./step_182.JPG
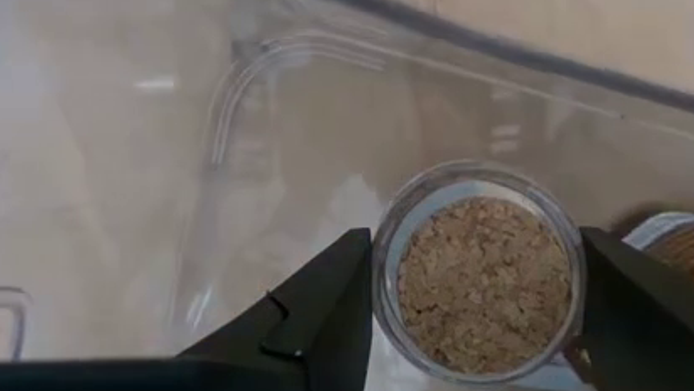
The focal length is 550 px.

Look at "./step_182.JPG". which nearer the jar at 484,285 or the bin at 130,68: the jar
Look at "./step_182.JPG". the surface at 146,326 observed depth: 17.8 cm
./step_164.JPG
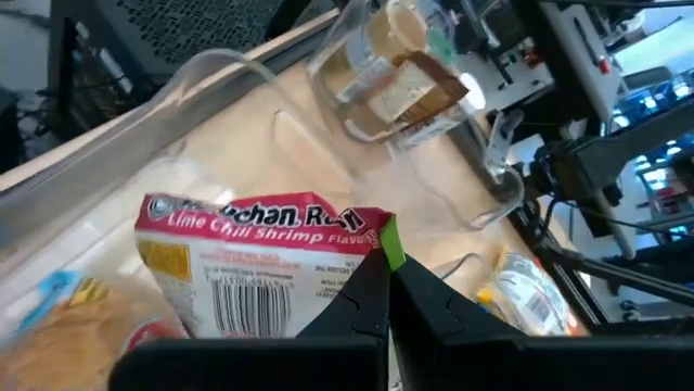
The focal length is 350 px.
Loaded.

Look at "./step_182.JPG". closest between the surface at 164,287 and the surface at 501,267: the surface at 501,267
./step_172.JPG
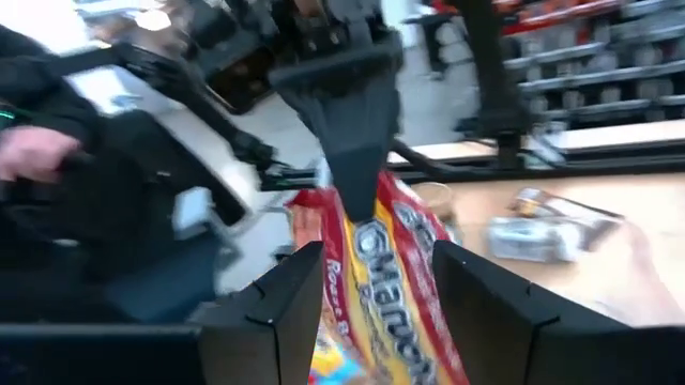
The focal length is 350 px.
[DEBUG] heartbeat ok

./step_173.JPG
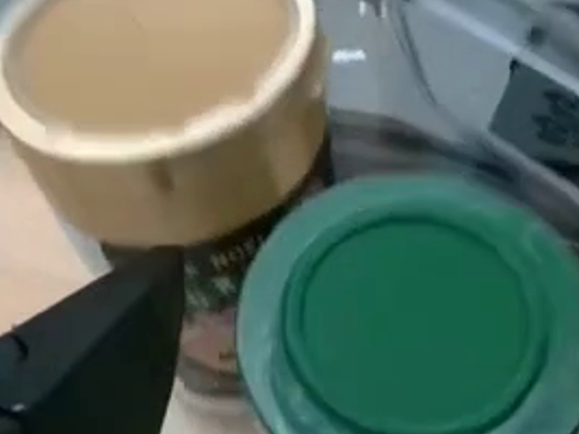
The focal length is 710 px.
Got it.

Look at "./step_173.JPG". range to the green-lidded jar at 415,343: 8.4 cm
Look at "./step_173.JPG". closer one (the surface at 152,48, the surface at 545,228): the surface at 545,228
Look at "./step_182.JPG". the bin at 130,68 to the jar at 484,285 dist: 11.6 cm
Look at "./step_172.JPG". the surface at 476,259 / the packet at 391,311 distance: 7.6 cm
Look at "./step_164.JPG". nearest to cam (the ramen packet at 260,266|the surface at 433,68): the ramen packet at 260,266
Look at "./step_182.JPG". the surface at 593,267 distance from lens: 8.8 cm
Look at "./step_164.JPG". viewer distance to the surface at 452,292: 7.4 cm
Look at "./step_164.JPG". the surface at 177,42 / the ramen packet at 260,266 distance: 62.9 cm
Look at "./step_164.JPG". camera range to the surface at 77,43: 61.7 cm
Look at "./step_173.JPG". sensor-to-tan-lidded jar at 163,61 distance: 11.4 cm
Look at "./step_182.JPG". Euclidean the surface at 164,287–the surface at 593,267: 13.0 cm
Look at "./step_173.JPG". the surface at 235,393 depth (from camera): 17.8 cm
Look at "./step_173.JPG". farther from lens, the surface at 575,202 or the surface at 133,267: the surface at 575,202
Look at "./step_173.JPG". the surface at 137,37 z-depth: 11.9 cm
